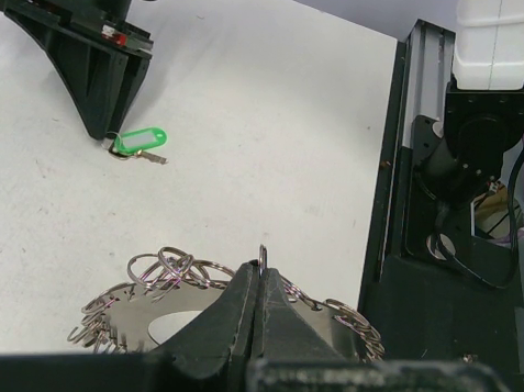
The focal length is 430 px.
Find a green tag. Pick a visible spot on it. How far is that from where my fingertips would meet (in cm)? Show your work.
Where the fingertips would meet: at (260, 275), depth: about 14.9 cm
Green tag: at (131, 143), depth: about 39.8 cm
Forward = object depth - fingertip depth = 39.8 - 14.9 = 24.9 cm
Right of the fingertips: about -12.7 cm
Down from the fingertips: about -9.3 cm
Straight-line distance = sqrt(forward^2 + right^2 + down^2) = sqrt(24.9^2 + (-12.7)^2 + (-9.3)^2) = 29.5 cm
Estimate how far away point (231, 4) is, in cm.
55.2
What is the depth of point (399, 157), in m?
0.47
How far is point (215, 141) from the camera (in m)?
0.43
